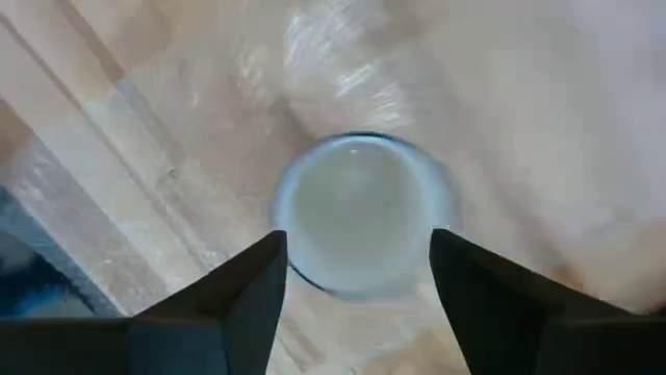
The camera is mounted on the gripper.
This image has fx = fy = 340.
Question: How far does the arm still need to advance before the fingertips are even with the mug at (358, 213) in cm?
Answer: 15.7

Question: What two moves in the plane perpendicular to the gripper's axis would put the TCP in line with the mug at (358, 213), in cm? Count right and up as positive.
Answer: (1.1, -6.0)

